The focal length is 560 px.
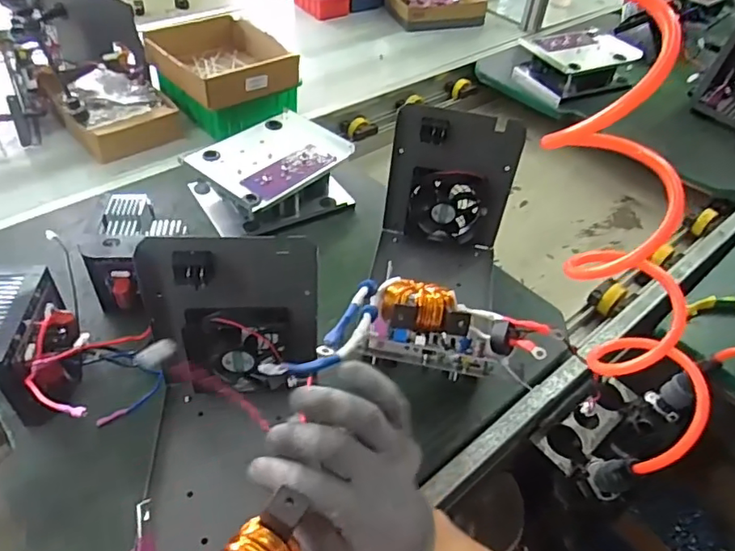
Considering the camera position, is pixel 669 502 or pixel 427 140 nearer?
pixel 427 140

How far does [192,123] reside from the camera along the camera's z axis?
948 millimetres

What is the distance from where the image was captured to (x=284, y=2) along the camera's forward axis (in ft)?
4.980

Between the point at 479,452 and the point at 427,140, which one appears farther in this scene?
the point at 427,140

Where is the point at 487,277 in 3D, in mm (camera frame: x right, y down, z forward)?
(149, 2, 691)

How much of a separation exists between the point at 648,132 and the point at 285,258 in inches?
37.95

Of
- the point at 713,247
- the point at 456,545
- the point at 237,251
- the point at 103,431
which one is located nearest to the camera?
the point at 456,545

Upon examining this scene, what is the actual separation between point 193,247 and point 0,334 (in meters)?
0.192

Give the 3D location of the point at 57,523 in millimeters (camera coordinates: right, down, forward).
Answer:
(-268, 215, 478)

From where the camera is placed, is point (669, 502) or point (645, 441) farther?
point (669, 502)

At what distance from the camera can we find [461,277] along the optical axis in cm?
70.1

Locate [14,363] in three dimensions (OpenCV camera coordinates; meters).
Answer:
(-0.309, 0.077, 0.482)

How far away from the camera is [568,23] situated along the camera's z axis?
1409mm

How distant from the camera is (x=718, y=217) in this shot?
849 millimetres

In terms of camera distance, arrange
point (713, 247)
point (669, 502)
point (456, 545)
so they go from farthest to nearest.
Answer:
point (669, 502)
point (713, 247)
point (456, 545)

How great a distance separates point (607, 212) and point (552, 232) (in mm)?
111

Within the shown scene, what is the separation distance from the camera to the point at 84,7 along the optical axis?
999 mm

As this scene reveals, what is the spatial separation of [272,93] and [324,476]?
730 mm

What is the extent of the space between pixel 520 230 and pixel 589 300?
221mm

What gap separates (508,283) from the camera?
2.338 ft

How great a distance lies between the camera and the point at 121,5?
0.929 metres

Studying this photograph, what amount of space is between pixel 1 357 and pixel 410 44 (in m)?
1.033

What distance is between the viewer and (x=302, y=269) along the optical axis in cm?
48.2
